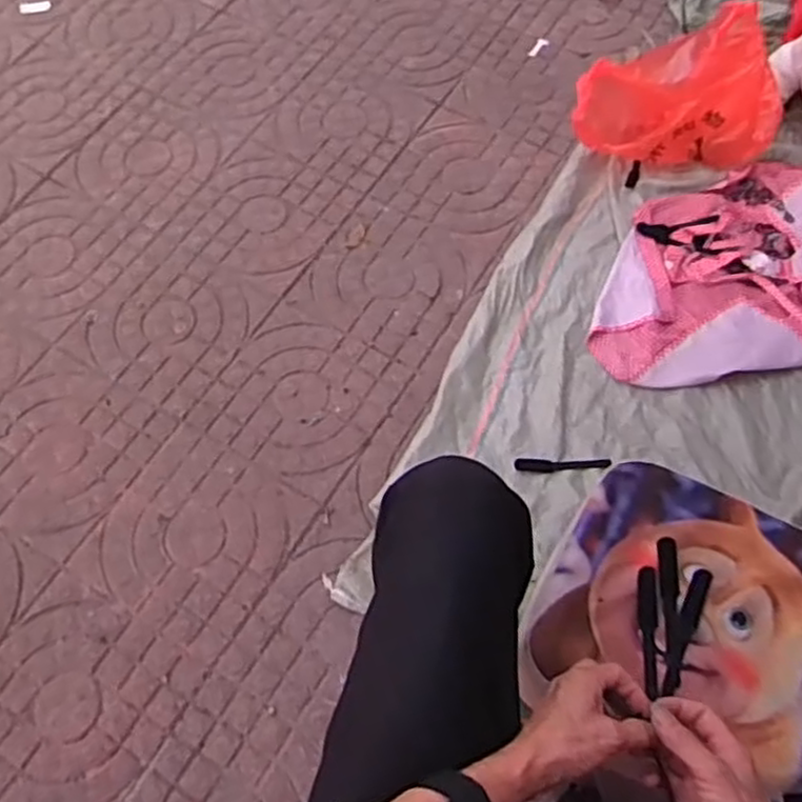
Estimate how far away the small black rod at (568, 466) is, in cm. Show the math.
Edges: (513, 465), (610, 465)
Real size ≈ 13.5 cm
Size in the image = 610 - 513 = 97 px
Focal length ≈ 750 px
Distance = focal length × real size / size in the image = 750 × 13.5 / 97 = 104.4 cm
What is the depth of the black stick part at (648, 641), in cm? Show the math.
Edges: (647, 566), (649, 699)
Real size ≈ 12.4 cm
Size in the image = √((649 - 647)² + (699 - 566)²) = 133 px
Distance = focal length × real size / size in the image = 750 × 12.4 / 133 = 69.9 cm
